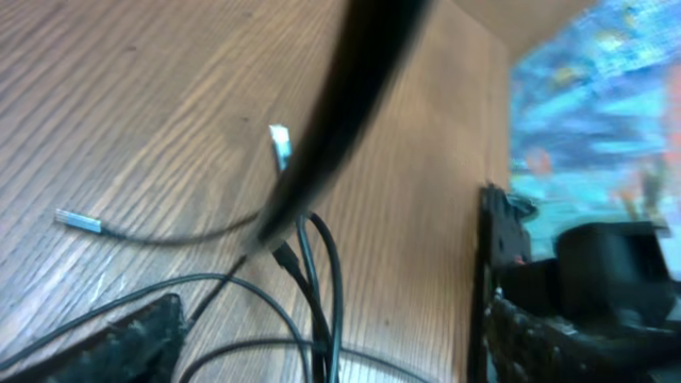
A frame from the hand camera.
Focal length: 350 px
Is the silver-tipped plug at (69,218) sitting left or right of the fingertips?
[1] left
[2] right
1
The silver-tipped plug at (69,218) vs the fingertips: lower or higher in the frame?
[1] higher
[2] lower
1
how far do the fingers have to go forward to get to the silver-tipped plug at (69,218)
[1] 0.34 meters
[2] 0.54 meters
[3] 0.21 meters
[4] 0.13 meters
4
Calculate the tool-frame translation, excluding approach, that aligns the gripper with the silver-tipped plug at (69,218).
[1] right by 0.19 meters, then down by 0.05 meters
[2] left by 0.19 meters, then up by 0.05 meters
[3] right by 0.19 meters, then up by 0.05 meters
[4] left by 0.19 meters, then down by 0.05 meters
4
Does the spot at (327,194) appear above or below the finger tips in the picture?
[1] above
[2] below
1
